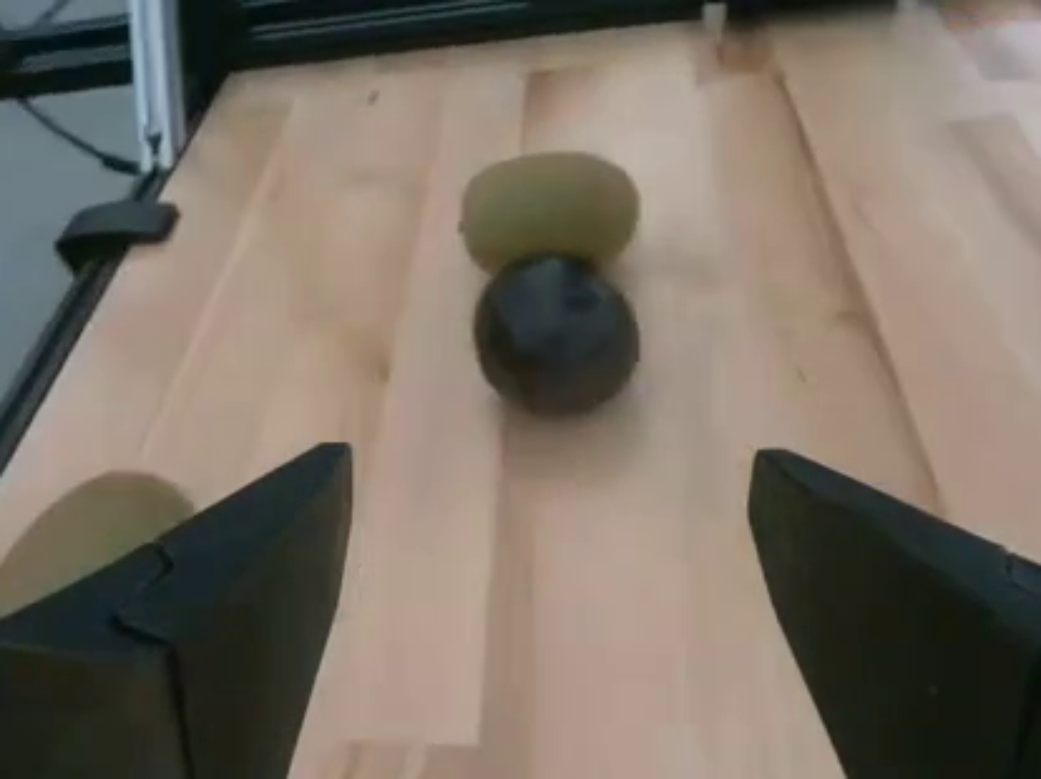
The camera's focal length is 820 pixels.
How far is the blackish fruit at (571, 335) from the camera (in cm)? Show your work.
True size ~ 5.4 cm
Endpoints: (476, 335), (637, 335)
Apparent size = 637 - 476 = 161 px
Depth = focal length * true size / apparent size = 820 * 5.4 / 161 = 27.5 cm
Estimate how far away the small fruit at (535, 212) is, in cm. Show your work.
True size ~ 6.9 cm
Endpoints: (463, 217), (638, 205)
Apparent size = sqrt((638 - 463)**2 + (217 - 205)**2) = 175 px
Depth = focal length * true size / apparent size = 820 * 6.9 / 175 = 32.3 cm
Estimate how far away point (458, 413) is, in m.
0.303
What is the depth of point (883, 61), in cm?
42.5
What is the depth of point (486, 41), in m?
0.508
